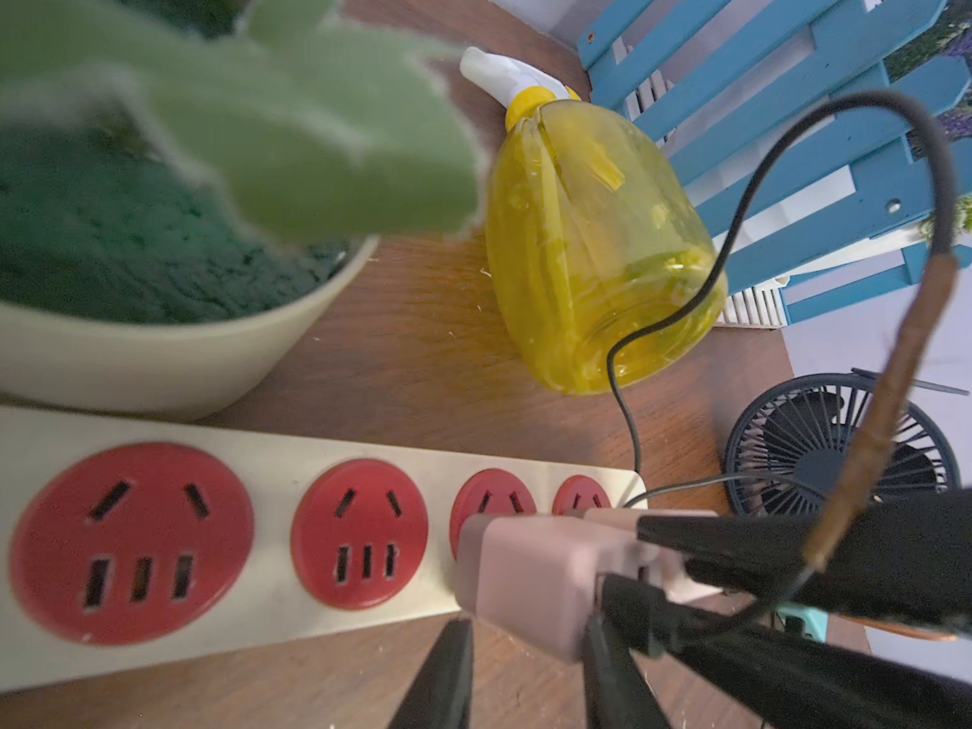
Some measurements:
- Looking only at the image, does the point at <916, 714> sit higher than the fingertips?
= no
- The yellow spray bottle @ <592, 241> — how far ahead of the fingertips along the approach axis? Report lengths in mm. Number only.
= 113
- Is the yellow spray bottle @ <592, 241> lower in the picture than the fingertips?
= no
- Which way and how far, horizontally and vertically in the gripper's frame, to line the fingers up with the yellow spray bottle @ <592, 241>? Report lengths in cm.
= right: 2.8, up: 5.8
